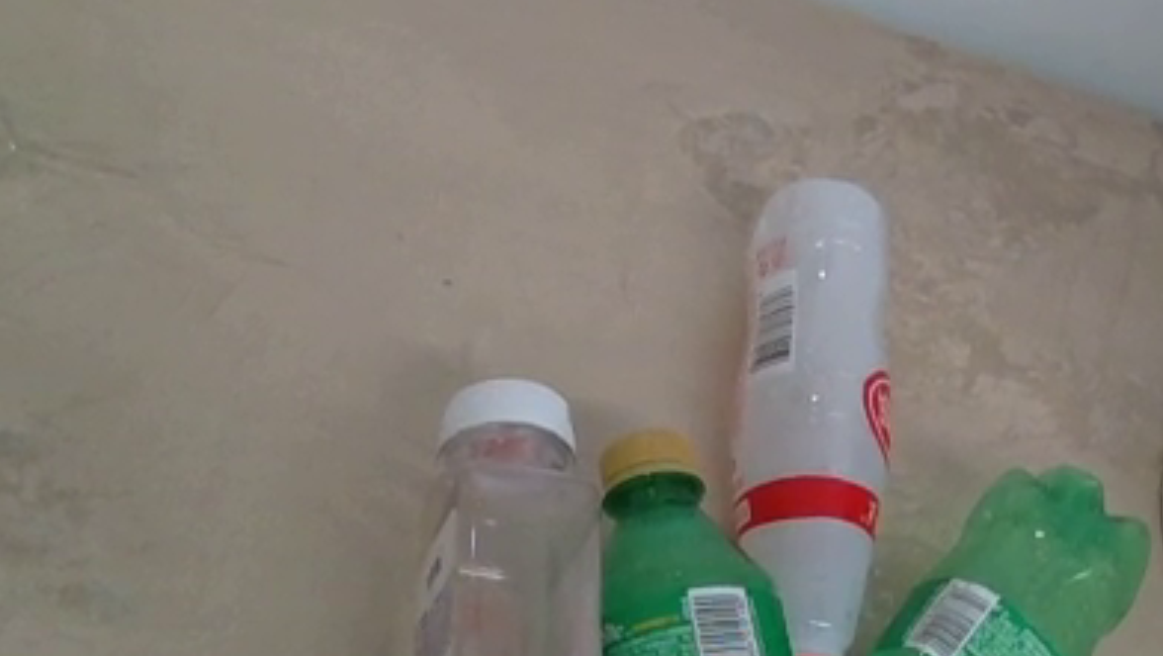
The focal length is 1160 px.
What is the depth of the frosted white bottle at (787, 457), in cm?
39.2
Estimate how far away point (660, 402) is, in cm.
42.9
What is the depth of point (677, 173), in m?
0.508
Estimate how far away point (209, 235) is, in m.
0.396
